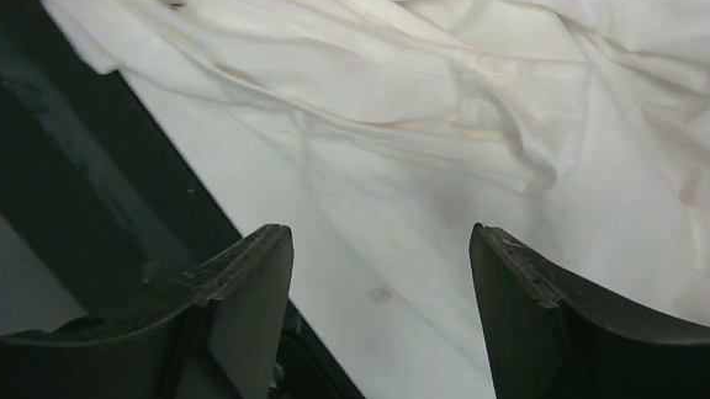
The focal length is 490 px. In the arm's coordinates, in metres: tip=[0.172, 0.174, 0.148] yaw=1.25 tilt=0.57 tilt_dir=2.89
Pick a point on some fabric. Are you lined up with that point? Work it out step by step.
Fabric: pixel (536, 56)
Going straight down, the gripper lands at: (384, 149)
Offset right in the picture ≈ 0.076 m
Offset up in the picture ≈ 0.044 m
Picture right, in the arm's axes = (cos(yaw), sin(yaw)) = (cos(1.25), sin(1.25)) = (0.315, 0.949)
Picture up, in the arm's axes = (-sin(yaw), cos(yaw)) = (-0.949, 0.315)
Move = offset right · picture right + offset up · picture up = 0.076 · (0.315, 0.949) + 0.044 · (-0.949, 0.315) = (-0.018, 0.086) m
New position = tip + move = (0.172, 0.174) + (-0.018, 0.086) = (0.154, 0.260) m
Length of the move = √((-0.018)² + 0.086²) = 0.088 m
Lined up (within 0.02 m)? 0.088 ≥ 0.02, so no
